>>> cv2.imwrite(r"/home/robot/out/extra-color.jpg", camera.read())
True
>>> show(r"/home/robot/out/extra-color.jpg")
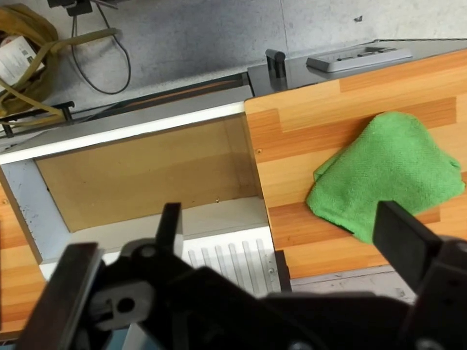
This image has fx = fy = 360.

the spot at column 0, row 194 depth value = 462 mm
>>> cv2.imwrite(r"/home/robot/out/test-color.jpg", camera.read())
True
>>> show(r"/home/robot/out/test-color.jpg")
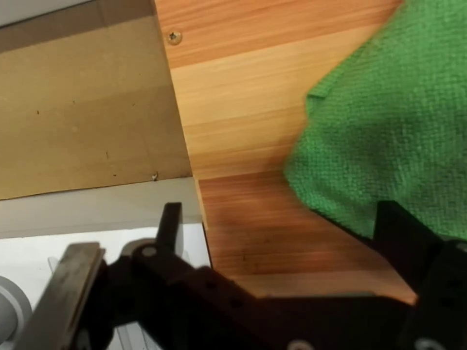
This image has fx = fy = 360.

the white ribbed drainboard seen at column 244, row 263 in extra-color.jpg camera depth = 476 mm
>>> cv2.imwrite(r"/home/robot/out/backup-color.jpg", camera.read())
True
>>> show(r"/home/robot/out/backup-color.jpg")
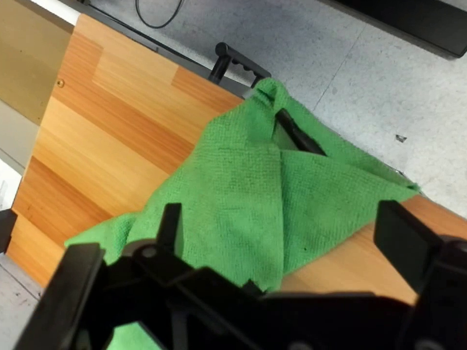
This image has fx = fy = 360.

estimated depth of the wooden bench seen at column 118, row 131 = 289 mm
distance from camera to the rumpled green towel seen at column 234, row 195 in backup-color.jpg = 233 mm
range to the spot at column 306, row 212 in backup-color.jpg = 233 mm
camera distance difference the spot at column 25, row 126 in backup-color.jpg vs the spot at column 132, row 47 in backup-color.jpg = 157 mm
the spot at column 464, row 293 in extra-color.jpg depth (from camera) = 81 mm
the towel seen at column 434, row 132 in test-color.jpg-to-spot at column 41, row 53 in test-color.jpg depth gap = 149 mm
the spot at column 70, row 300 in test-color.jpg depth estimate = 84 mm
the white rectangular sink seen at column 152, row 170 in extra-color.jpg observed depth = 533 mm
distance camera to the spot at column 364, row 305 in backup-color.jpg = 89 mm
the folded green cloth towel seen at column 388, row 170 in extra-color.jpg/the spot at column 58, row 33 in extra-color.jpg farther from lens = the spot at column 58, row 33 in extra-color.jpg
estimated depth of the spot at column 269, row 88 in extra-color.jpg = 459 mm
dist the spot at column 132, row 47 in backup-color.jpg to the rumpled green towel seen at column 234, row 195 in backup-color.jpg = 146 mm
